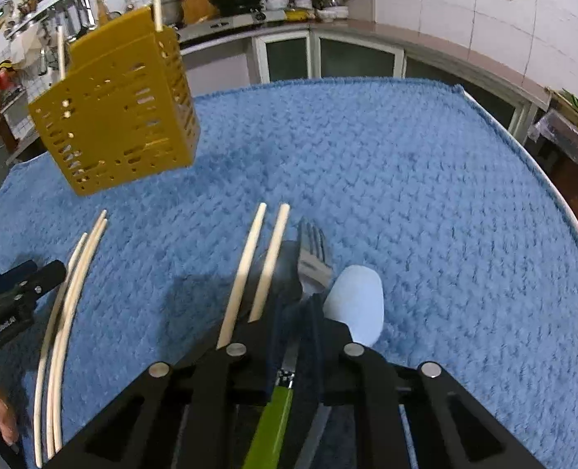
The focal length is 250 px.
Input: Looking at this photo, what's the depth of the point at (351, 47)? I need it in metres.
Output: 0.868 metres
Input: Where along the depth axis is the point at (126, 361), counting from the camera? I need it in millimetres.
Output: 115 millimetres
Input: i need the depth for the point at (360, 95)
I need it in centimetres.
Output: 29.6 centimetres
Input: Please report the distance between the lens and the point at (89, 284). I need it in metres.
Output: 0.147 metres
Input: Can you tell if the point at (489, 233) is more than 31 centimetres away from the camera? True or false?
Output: False
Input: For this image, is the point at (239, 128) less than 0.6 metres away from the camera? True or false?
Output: True
